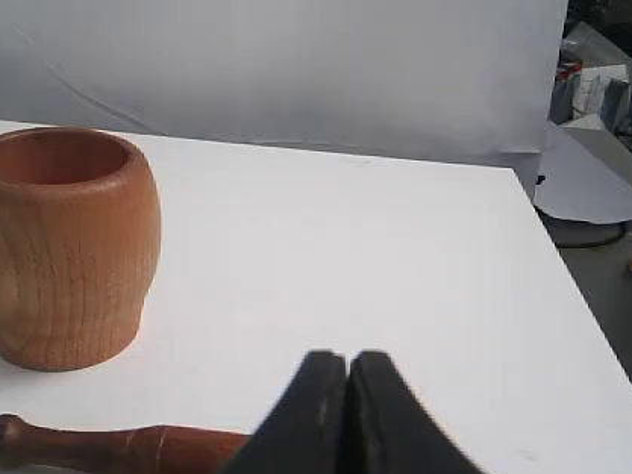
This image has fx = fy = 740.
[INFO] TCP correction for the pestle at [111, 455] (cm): left by 9.9, down by 13.2
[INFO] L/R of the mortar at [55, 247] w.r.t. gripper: left
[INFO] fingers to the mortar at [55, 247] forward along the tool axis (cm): 23.9
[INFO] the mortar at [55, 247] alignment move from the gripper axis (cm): left by 13.5, down by 5.9
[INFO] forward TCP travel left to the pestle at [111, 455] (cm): 17.6
